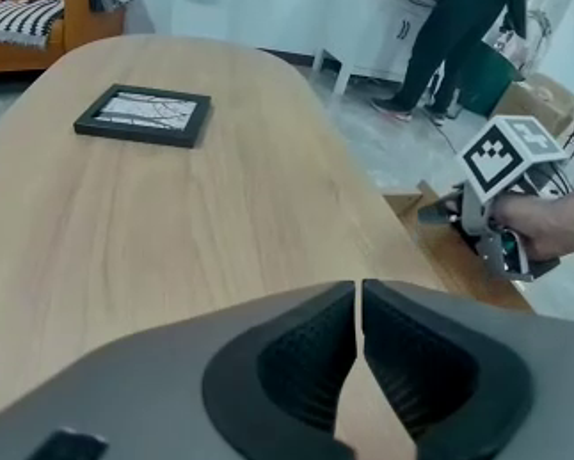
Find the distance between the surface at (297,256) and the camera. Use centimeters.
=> 25.3
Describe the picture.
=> A gripper camera looks across a light wooden table with a black picture frame on it, while a hand holds another gripper with black-and-white markers at the right and someone stands in the background.
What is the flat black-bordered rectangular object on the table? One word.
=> Frame
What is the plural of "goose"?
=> The plural of "goose" is "geese".
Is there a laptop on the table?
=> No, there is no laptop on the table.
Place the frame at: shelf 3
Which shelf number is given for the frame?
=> Shelf 3
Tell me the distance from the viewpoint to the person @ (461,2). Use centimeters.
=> 89.1
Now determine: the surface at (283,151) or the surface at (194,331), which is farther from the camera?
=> surface at (283,151)
